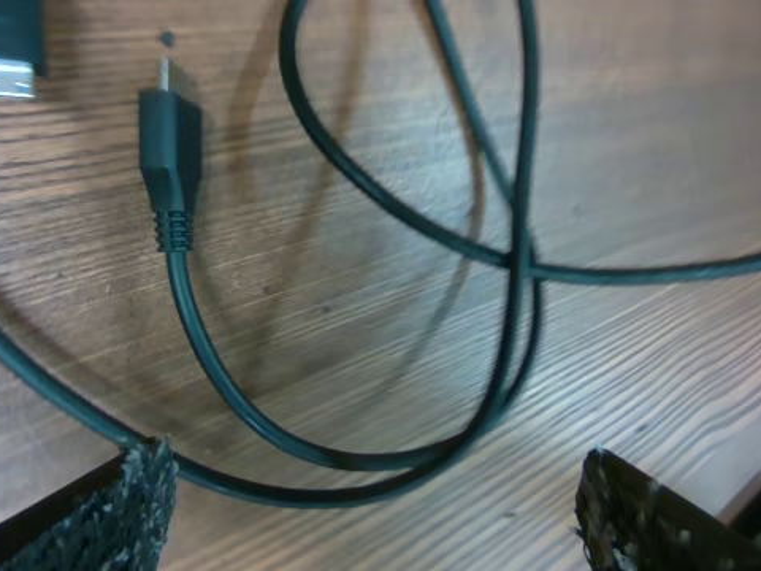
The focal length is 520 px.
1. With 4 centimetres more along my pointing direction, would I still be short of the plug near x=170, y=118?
yes
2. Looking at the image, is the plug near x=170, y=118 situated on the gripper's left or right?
left
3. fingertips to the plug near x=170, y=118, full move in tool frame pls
5.6 centimetres to the left, then 5.3 centimetres up, then 7.1 centimetres forward
